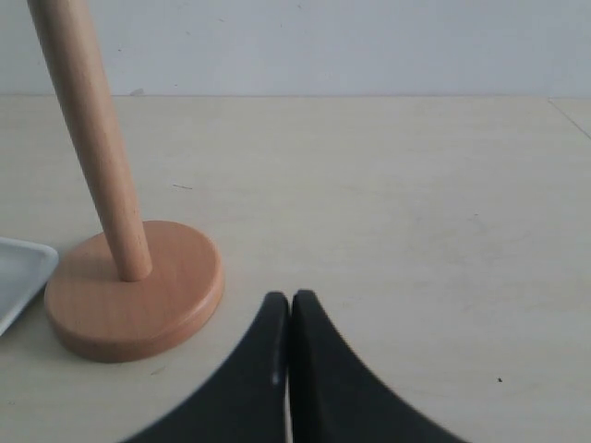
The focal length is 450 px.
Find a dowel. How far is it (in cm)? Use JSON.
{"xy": [65, 27], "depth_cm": 23.0}
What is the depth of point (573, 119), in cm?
59.1
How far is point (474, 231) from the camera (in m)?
0.411
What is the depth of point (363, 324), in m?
0.327
